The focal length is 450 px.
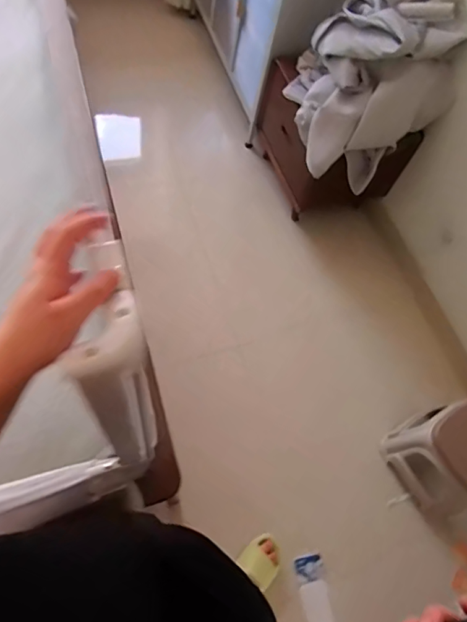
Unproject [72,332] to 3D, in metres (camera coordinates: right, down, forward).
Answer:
(-0.127, 0.017, 0.358)

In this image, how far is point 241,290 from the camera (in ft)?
7.477

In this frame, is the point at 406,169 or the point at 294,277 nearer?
the point at 406,169

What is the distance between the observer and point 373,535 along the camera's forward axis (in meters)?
1.485

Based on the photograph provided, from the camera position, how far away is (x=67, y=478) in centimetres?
87.4

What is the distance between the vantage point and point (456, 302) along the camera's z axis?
1864 millimetres

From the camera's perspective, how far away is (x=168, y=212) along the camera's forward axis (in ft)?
7.979

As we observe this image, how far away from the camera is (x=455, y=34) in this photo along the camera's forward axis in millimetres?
1370

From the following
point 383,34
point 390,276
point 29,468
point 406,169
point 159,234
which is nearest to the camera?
point 29,468

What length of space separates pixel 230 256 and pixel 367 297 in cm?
69.5

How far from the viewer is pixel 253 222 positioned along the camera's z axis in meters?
2.208

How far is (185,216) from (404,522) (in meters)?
1.706

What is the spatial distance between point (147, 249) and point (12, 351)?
2.166 metres

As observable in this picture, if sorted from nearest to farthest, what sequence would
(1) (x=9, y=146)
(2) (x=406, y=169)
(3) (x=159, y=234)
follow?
(1) (x=9, y=146)
(2) (x=406, y=169)
(3) (x=159, y=234)

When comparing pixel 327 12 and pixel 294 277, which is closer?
pixel 327 12

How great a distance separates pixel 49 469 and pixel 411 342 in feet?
5.348

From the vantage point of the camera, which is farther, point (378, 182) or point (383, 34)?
point (378, 182)

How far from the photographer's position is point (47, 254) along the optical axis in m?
0.362

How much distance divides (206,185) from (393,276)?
1.043m

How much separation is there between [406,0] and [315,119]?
0.469m

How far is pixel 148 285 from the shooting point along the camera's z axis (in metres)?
2.369

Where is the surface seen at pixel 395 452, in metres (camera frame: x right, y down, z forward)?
(0.544, 0.476, 1.504)

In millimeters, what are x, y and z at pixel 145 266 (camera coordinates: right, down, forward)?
(-479, -246, 2473)
